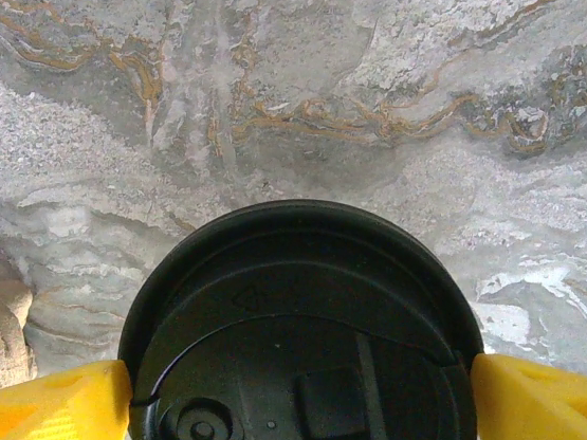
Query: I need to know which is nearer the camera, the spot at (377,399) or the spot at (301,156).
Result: The spot at (377,399)
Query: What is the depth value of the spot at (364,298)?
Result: Approx. 79 mm
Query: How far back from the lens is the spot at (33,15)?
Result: Approx. 196 mm
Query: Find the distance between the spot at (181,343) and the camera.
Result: Approx. 83 mm
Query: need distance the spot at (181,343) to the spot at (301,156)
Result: Approx. 136 mm
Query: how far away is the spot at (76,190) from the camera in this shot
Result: Approx. 212 mm
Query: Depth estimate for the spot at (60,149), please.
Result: Approx. 209 mm
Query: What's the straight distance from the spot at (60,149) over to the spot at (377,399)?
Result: Approx. 198 mm
